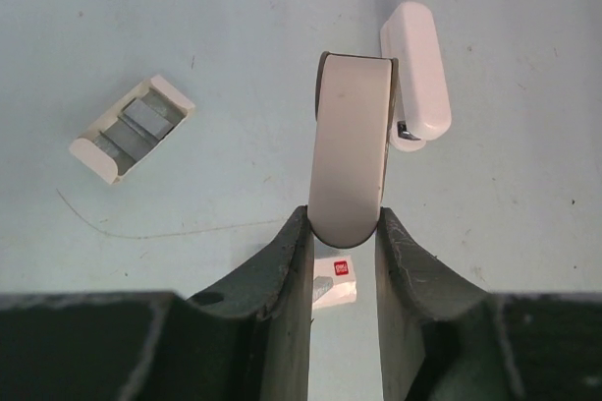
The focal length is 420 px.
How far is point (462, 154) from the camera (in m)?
0.335
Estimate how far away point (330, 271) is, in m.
0.253
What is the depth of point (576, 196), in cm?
37.1
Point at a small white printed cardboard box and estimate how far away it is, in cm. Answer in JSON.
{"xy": [334, 277], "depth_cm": 25.2}
